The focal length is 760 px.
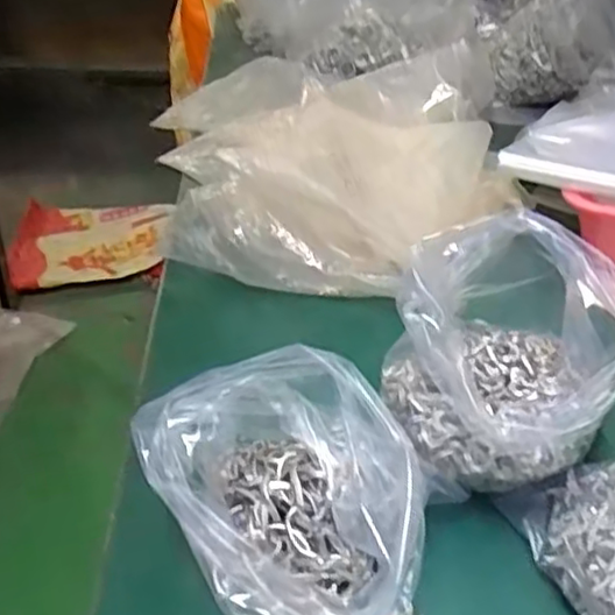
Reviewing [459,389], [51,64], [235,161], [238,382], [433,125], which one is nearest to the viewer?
[238,382]

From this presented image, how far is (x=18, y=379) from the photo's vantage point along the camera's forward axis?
154.3 centimetres

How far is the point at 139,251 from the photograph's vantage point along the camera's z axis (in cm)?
183.6

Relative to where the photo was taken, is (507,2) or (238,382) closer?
(238,382)

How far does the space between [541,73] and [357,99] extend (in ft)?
0.901

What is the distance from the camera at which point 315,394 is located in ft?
1.466

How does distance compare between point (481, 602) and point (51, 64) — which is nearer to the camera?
point (481, 602)

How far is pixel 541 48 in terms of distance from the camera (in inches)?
38.80

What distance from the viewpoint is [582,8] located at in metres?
0.931

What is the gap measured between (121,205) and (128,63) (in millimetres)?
557

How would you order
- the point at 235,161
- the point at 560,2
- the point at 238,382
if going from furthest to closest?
the point at 560,2, the point at 235,161, the point at 238,382

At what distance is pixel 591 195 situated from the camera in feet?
2.196

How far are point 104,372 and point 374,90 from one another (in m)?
0.946

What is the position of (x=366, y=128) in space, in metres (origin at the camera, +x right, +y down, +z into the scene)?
(0.065, -0.198, 0.834)

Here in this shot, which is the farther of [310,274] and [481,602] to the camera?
[310,274]

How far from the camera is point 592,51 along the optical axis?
0.971 meters

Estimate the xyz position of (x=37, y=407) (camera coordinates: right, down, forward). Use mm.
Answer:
(-531, 195, 1514)

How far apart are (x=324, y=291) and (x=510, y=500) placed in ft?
0.803

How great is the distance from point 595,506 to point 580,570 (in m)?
0.036

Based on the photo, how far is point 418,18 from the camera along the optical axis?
0.991m

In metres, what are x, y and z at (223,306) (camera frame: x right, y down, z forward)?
(-0.072, -0.001, 0.655)

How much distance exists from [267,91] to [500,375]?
2.113 feet

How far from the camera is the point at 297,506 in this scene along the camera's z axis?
440 millimetres
